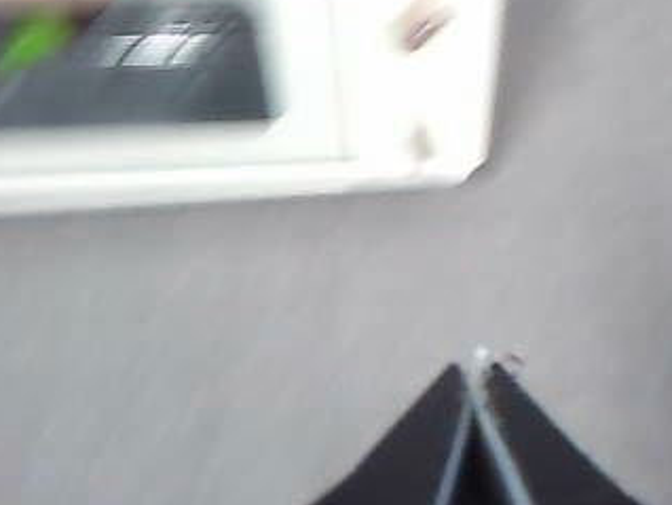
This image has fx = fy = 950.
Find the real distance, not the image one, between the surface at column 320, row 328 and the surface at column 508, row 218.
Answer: 0.122 m.
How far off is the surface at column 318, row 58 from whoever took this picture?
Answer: 0.427 m.
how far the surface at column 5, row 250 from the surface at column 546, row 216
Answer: 0.287 m.
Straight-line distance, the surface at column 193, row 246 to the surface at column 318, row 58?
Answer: 0.145 m.
